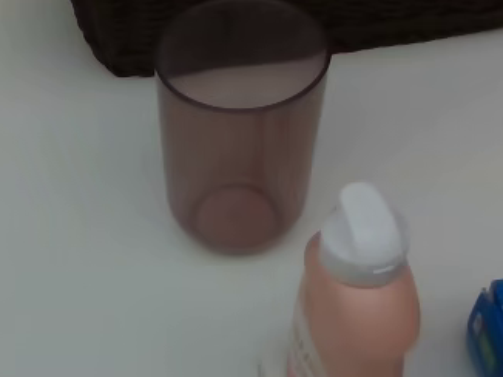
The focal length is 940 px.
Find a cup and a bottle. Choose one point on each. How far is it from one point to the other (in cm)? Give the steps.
Cup: pixel (241, 122), depth ≈ 36.4 cm
Bottle: pixel (354, 328), depth ≈ 31.6 cm
Difference in the image plane ≈ 8.3 cm
Depth difference = 36.4 − 31.6 = 4.8 cm
Total distance = √(difference in the image plane² + depth difference²) = √(8.3² + 4.8²) = 9.6 cm
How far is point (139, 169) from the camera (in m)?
0.49
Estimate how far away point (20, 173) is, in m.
0.49
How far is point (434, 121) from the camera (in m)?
0.49
